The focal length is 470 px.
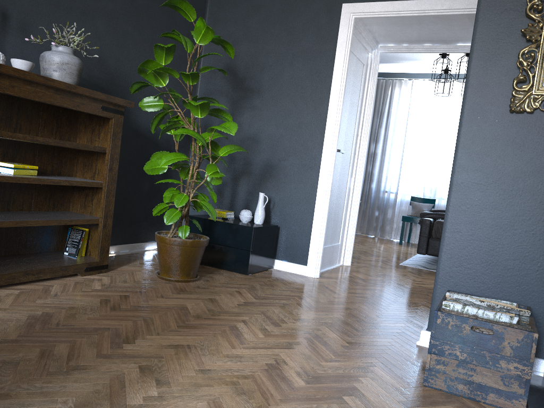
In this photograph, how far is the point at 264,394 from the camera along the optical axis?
5.61ft

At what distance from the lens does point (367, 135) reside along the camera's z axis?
188 inches

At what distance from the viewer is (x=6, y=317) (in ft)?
7.04

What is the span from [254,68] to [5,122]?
217 centimetres

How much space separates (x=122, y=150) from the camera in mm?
3764

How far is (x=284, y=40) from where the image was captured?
163 inches

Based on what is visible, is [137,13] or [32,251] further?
[137,13]

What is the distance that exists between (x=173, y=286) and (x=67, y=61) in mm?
1516

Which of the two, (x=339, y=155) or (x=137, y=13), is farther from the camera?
(x=339, y=155)

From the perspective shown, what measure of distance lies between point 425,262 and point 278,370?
4.32m

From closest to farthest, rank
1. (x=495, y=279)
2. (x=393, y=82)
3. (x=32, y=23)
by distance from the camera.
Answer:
1. (x=495, y=279)
2. (x=32, y=23)
3. (x=393, y=82)

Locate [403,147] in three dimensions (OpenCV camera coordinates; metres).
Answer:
(2.27, -1.11, 8.13)

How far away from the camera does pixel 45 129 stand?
3070 mm

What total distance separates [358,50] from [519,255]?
2643 mm

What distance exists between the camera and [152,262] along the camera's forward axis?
3764 millimetres

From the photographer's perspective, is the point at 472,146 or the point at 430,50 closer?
the point at 472,146

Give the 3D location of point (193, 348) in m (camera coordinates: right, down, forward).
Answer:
(-0.34, 0.60, 2.06)

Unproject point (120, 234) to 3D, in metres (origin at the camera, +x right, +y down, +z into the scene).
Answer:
(-1.25, 0.19, 3.88)

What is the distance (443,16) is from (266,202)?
80.4 inches

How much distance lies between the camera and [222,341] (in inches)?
86.4

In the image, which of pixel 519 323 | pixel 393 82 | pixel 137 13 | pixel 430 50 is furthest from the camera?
pixel 393 82

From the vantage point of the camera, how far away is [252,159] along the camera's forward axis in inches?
168

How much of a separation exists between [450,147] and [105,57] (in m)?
6.04
